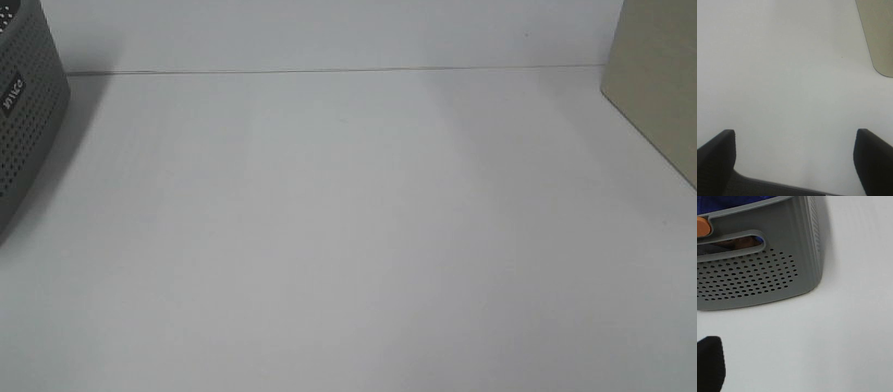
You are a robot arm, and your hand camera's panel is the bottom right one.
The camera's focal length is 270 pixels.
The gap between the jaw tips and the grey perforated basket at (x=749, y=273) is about 29.3 cm.
